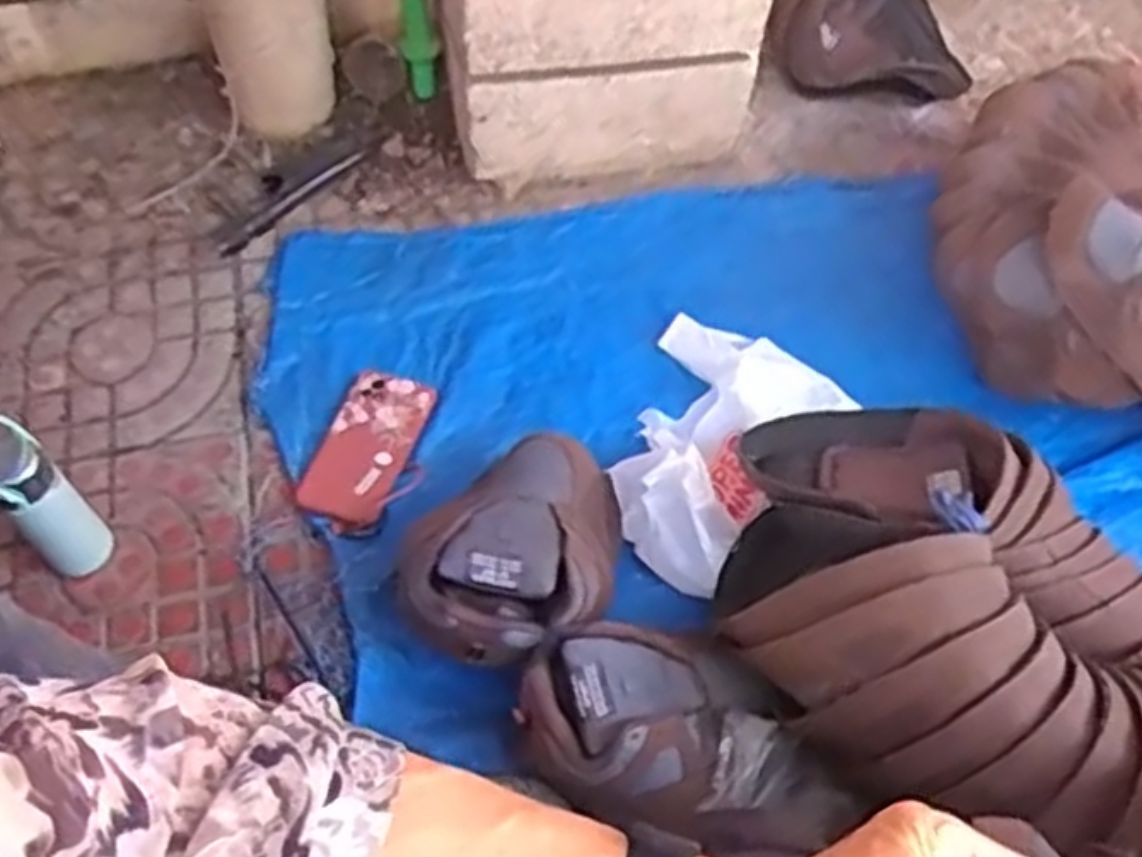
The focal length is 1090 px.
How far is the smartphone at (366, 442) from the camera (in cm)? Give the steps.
Edges: (405, 378), (330, 522)
True size across the view ≈ 15.0 cm
Size in pixels = sqrt((405 - 330)^2 + (522 - 378)^2) = 162 px
Distance from the camera = focal length * true size / size in pixels = 1090 * 15.0 / 162 = 100.9 cm
